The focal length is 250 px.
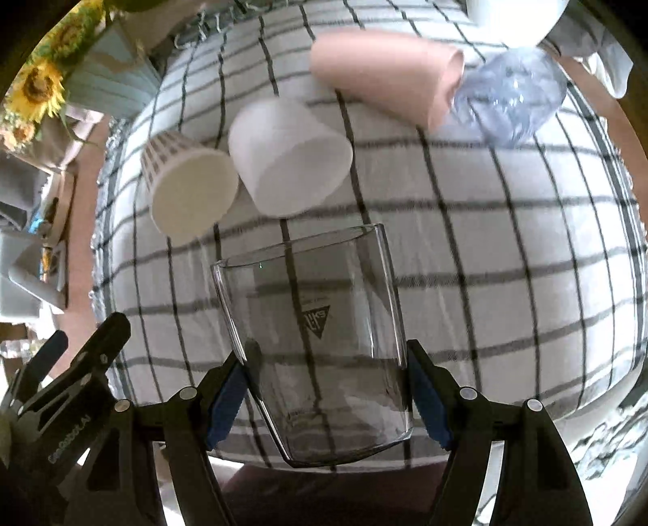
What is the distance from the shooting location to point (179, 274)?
0.653 feet

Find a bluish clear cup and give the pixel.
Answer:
(510,93)

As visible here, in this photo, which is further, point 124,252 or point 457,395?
point 124,252

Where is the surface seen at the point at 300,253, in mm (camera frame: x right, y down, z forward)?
(-9, -9, 92)

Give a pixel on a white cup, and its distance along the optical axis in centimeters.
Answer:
(287,158), 11.8 centimeters

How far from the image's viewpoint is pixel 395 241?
16.3 cm

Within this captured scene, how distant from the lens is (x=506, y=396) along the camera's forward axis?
0.454 feet

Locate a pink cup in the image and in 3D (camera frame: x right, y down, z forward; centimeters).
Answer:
[384,73], at (3.8, -13.2, 11.9)

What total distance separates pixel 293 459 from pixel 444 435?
68 millimetres

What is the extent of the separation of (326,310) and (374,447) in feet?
0.215

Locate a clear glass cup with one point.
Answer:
[320,344]

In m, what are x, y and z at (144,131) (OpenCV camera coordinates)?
(-0.251, -0.201, 0.233)

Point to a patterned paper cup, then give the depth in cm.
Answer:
(190, 186), 14.8 cm

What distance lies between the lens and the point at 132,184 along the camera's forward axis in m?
0.225

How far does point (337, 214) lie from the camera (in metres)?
0.172

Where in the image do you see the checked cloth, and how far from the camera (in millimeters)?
[506,251], 146 millimeters

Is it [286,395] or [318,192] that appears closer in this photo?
[286,395]

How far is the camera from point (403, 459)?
152 millimetres

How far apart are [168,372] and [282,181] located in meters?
0.209

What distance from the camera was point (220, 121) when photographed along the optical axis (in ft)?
0.661

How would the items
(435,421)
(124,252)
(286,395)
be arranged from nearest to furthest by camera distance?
(435,421) → (286,395) → (124,252)

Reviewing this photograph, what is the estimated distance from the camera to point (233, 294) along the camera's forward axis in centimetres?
9.3

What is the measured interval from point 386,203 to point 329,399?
131 millimetres
